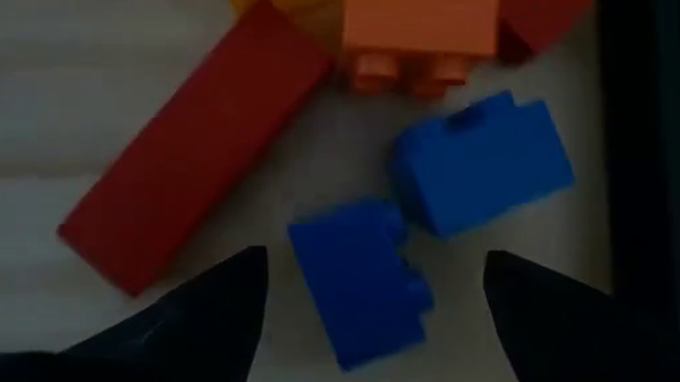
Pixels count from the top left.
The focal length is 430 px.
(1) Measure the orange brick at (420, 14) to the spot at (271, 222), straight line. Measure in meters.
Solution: 0.067 meters or so.
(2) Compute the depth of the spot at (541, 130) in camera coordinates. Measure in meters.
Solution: That's 0.098 meters.
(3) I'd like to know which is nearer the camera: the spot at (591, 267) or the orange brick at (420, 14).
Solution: The orange brick at (420, 14), it seems.
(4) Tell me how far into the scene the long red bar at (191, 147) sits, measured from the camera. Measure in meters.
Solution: Close to 0.108 meters.
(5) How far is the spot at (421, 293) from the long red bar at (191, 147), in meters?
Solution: Estimated: 0.066 meters.
